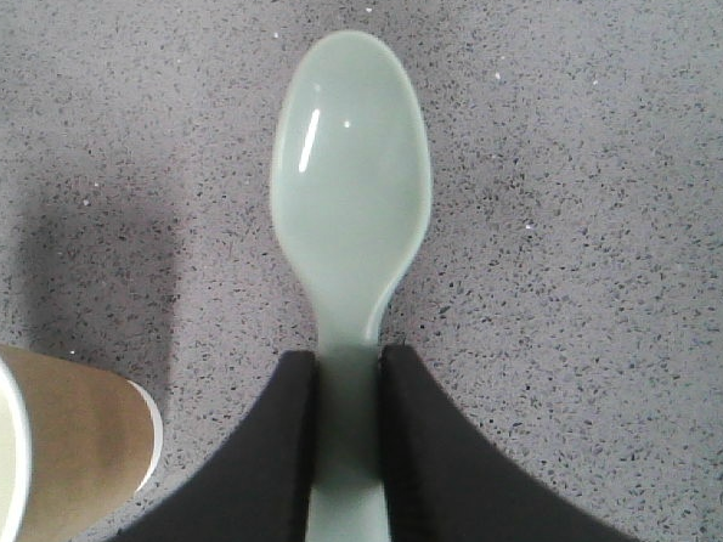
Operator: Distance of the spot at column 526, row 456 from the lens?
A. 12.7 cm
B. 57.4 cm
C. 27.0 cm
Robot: C.
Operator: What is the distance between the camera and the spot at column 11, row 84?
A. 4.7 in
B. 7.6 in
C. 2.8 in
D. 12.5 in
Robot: D.
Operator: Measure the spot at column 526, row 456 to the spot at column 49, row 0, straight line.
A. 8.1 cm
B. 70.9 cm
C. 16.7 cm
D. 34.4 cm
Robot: D.
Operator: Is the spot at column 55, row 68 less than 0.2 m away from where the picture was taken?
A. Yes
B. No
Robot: B.
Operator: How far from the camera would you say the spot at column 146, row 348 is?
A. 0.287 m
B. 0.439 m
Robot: A.
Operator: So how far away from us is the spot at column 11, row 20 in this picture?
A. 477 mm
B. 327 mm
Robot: B.
